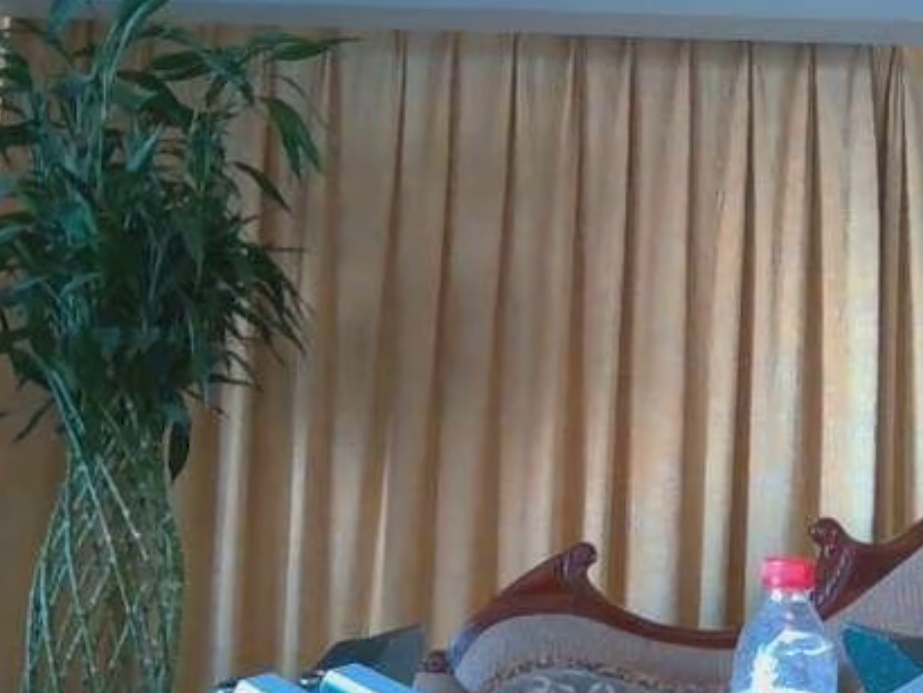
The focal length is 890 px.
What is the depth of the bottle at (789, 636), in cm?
55.6
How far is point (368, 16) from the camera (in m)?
2.53
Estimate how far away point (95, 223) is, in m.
1.79
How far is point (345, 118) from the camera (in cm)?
263.5
